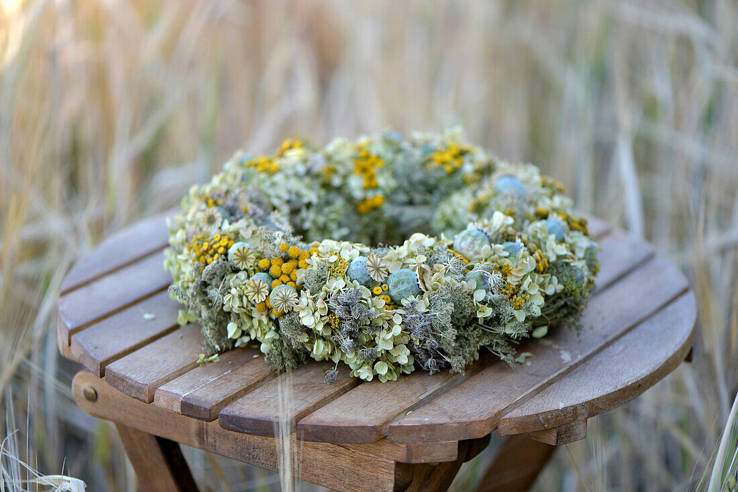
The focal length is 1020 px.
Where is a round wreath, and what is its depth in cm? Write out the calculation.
Pixel: (390, 288)
Edge pixels: (168, 256), (596, 250)
Apparent size = √((596 - 168)² + (256 - 250)²) = 428 px
True size ≈ 31.3 cm
Distance = focal length · true size / apparent size = 1020 · 31.3 / 428 = 74.6 cm
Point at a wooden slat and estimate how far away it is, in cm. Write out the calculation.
Pixel: (425, 385)
Edge pixels: (306, 438), (646, 243)
Apparent size = √((646 - 306)² + (438 - 243)²) = 392 px
True size ≈ 26.3 cm
Distance = focal length · true size / apparent size = 1020 · 26.3 / 392 = 68.4 cm
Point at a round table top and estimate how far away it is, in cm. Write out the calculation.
Pixel: (359, 409)
Edge pixels: (63, 346), (678, 364)
Apparent size = √((678 - 63)² + (364 - 346)²) = 615 px
True size ≈ 43.9 cm
Distance = focal length · true size / apparent size = 1020 · 43.9 / 615 = 72.8 cm
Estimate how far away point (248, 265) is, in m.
0.728
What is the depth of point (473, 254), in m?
0.740
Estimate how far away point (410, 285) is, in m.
0.704
